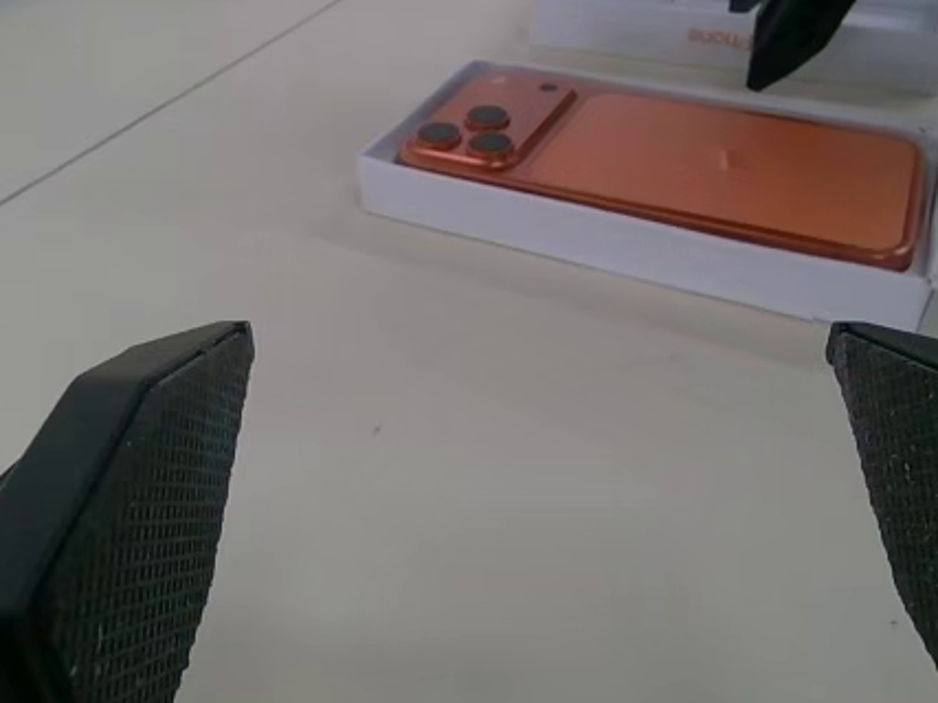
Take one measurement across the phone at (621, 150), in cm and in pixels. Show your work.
Real size ≈ 15.4 cm
Edges: (432, 115), (924, 207)
Apparent size = √((924 - 432)² + (207 - 115)²) = 501 px
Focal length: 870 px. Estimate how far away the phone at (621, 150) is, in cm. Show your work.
Distance from the camera = focal length · real size / apparent size = 870 · 15.4 / 501 = 26.7 cm
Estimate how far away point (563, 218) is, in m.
0.253
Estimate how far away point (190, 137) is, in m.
0.335
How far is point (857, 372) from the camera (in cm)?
9.7
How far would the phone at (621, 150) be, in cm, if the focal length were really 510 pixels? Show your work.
Distance from the camera = focal length · real size / apparent size = 510 · 15.4 / 501 = 15.7 cm
